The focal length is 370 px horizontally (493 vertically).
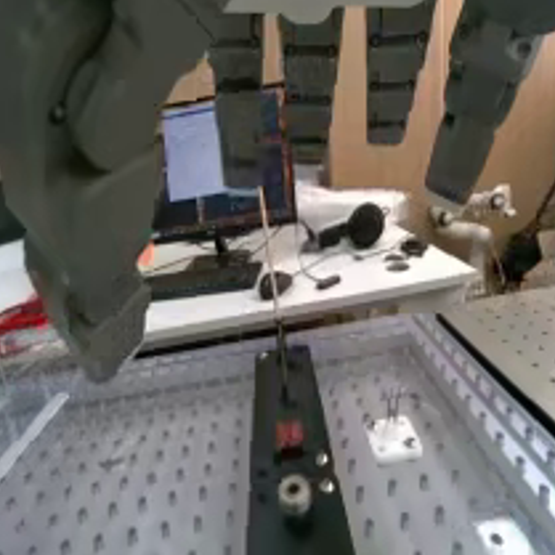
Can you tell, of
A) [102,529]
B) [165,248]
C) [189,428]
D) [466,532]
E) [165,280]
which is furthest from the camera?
[165,248]

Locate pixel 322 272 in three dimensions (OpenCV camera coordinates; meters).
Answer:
(0.122, -0.011, 0.980)

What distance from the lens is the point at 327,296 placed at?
0.83 m

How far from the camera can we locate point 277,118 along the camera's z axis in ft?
3.58

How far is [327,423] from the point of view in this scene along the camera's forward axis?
347mm

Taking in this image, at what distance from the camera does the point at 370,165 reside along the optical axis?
8.721 feet

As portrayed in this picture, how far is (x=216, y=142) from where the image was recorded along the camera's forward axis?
1.12 metres

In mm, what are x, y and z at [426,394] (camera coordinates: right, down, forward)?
(147, 87, 358)

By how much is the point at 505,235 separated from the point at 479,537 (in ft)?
10.37

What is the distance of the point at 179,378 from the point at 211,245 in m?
0.96

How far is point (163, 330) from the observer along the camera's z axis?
2.650 ft

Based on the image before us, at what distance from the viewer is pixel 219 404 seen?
40.2 cm

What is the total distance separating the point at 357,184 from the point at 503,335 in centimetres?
234.5

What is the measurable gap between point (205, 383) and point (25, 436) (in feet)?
0.63

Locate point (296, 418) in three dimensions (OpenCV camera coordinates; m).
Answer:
(0.018, 0.100, 0.344)

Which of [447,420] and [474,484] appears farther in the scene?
[447,420]

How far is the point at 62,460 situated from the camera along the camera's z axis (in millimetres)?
358

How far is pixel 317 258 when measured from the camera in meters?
1.09

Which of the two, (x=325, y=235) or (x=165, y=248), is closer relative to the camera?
(x=325, y=235)

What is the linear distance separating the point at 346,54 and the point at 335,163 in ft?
1.85

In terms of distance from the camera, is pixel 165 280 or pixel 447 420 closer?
pixel 447 420

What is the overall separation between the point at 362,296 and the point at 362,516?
586 mm

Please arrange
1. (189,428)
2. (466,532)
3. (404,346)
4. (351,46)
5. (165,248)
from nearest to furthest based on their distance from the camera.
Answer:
(466,532) < (189,428) < (404,346) < (165,248) < (351,46)
